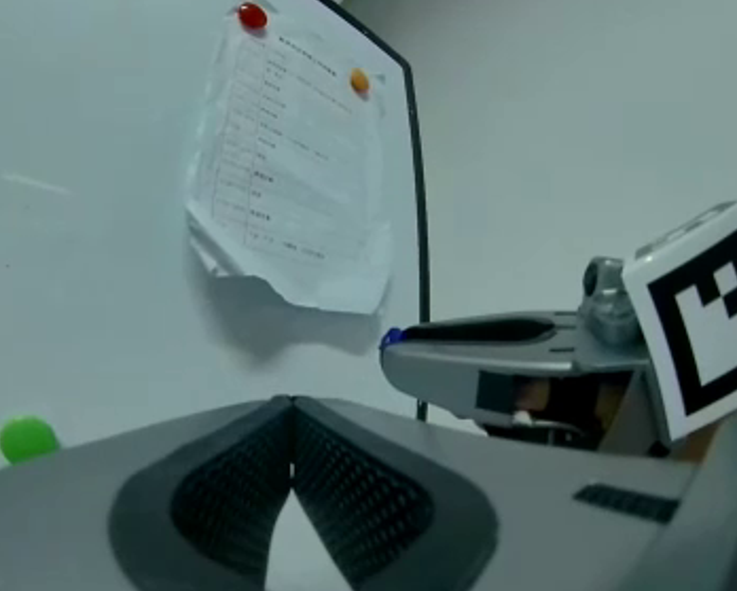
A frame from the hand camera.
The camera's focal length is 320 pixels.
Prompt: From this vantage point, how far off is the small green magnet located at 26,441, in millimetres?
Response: 97 millimetres

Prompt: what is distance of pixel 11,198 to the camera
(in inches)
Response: 3.7 inches

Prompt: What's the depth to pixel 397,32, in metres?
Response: 1.273 metres

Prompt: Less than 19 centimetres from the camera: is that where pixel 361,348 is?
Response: No

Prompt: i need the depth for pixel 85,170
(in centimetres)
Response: 12.5 centimetres

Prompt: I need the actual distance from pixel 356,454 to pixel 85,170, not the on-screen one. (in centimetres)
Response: 19.4 centimetres

